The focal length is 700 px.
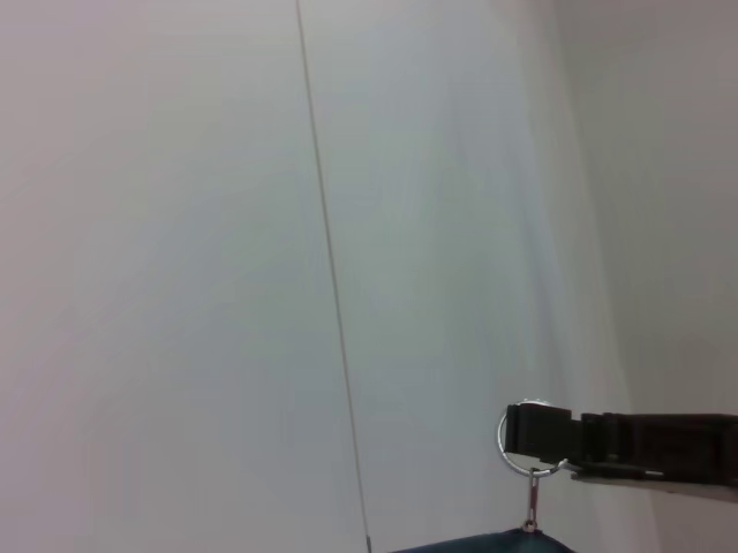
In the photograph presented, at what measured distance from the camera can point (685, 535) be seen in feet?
4.414

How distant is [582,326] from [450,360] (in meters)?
0.523

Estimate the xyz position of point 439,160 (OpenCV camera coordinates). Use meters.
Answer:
(0.102, -0.155, 0.912)

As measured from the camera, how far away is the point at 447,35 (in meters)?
1.027

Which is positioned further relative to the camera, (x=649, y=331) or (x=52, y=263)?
(x=649, y=331)

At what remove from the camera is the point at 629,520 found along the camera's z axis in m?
1.253

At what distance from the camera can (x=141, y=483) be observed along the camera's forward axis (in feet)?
1.450

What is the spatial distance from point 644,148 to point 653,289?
290mm

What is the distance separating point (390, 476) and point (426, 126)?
0.451m

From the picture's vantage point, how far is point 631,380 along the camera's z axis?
4.630 feet

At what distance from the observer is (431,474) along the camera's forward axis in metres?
0.735

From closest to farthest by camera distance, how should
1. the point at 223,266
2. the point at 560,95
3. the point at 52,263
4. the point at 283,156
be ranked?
the point at 52,263, the point at 223,266, the point at 283,156, the point at 560,95

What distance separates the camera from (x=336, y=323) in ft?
2.129

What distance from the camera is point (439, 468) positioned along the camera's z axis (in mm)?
751

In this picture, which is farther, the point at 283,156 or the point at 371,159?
the point at 371,159

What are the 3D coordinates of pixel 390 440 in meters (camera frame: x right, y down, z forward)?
(0.028, 0.157, 0.684)

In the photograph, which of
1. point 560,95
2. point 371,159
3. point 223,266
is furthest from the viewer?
point 560,95

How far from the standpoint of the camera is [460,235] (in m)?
0.918

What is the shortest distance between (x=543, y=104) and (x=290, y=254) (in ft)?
2.940

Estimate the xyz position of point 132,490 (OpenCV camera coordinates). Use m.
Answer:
(-0.141, 0.130, 0.435)

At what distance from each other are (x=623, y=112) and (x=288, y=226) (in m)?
1.082

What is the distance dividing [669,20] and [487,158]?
0.676m

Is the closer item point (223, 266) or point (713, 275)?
point (223, 266)
